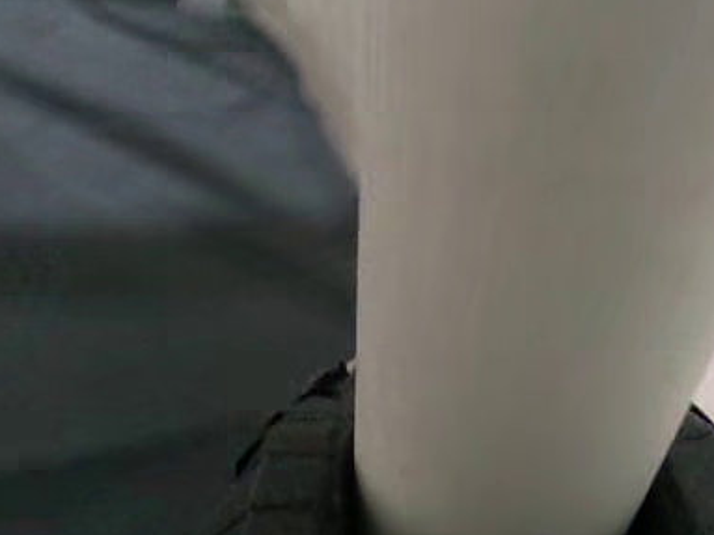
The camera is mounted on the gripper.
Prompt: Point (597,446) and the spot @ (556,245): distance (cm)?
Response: Best guess: 1.8 cm.

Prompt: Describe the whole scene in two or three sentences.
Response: A smooth, pale object that narrows toward the bottom fills much of the right side of the view. Dark, ridged parts show near the bottom edge, and the left side is a blurry grey and dark background with shadowy streaks. Little else can be made out clearly.

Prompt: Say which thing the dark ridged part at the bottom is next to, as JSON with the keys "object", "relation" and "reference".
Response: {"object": "dark ridged part", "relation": "next to", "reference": "smooth pale object"}

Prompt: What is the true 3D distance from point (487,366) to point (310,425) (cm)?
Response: Somewhere around 2.8 cm.

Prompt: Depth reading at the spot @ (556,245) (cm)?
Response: The camera is 4.9 cm from the spot @ (556,245).

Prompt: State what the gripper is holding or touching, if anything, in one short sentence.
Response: I can't tell whether the gripper is holding or touching anything in this view.

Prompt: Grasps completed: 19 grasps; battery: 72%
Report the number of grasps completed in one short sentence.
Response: 19 grasps have been completed.

